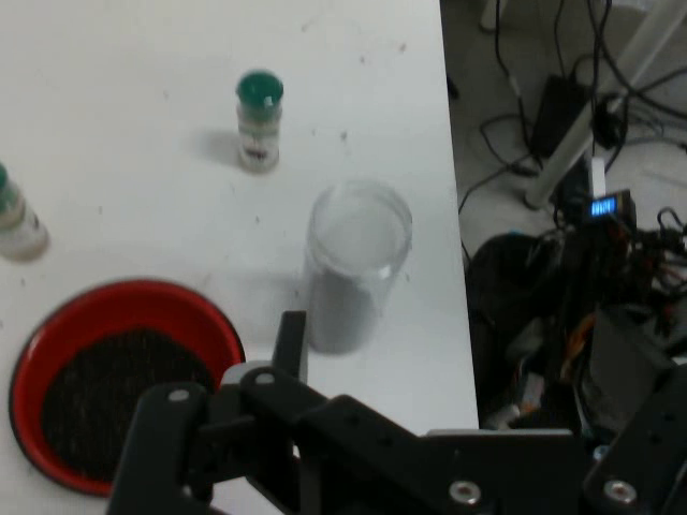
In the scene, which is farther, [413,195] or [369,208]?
[413,195]

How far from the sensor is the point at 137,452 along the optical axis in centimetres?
11.2

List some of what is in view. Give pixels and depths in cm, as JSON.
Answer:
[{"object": "jar", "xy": [354, 263], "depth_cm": 38.5}, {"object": "red bowl", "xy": [118, 380], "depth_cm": 48.1}]

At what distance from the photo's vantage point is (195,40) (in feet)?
2.167

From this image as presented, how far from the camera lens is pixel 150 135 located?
0.606m

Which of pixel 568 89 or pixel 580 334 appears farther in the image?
pixel 568 89

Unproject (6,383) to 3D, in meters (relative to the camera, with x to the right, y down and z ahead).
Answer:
(-0.255, 0.096, 0.497)

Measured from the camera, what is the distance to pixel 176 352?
50.8cm

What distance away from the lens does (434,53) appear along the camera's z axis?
2.255 ft

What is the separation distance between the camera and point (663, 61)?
60.90 inches

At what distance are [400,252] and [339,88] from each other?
31.4 cm

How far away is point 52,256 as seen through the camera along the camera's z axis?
0.545 m

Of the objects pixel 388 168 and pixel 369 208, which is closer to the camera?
pixel 369 208

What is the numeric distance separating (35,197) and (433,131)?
0.370 meters

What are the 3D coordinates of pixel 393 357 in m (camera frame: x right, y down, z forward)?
(0.041, 0.084, 0.538)

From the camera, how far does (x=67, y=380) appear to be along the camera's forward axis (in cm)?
47.1

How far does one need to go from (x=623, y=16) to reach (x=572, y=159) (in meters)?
0.653

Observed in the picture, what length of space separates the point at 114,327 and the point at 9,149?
211mm
